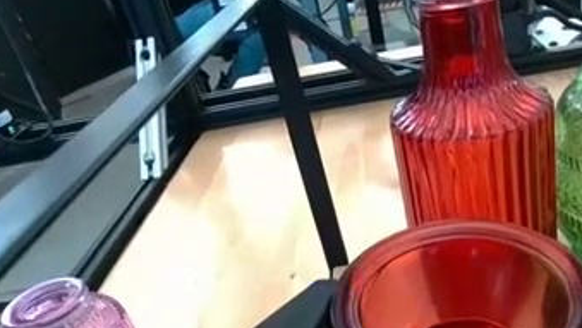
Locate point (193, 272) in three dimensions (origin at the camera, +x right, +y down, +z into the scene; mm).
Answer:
(-64, 74, 388)

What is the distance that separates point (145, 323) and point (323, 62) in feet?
1.349

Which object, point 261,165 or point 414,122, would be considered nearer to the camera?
point 414,122

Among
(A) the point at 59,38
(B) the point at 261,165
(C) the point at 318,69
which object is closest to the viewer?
(B) the point at 261,165

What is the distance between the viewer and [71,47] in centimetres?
373.8

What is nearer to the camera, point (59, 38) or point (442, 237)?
point (442, 237)

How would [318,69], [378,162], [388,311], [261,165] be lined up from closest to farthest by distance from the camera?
1. [388,311]
2. [378,162]
3. [261,165]
4. [318,69]

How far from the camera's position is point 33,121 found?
73.1 centimetres

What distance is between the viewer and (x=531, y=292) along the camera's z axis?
0.089m

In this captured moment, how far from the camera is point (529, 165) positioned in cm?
18.8

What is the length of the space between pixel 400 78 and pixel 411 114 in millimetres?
396

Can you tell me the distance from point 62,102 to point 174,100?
344.3cm

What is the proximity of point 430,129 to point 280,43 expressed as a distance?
69mm

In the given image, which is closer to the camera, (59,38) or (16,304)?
(16,304)

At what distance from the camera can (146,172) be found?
0.558m

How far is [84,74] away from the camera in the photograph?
3837mm

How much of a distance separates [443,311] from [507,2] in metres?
0.531

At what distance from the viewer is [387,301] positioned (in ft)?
0.314

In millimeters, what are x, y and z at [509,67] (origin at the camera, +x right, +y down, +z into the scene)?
(79, -35, 195)

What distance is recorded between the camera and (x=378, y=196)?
1.365 feet

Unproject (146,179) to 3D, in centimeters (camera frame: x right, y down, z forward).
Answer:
(-13.1, 1.6, 55.3)

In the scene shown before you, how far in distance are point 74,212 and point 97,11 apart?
359.0 centimetres

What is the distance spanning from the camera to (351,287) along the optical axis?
0.306ft
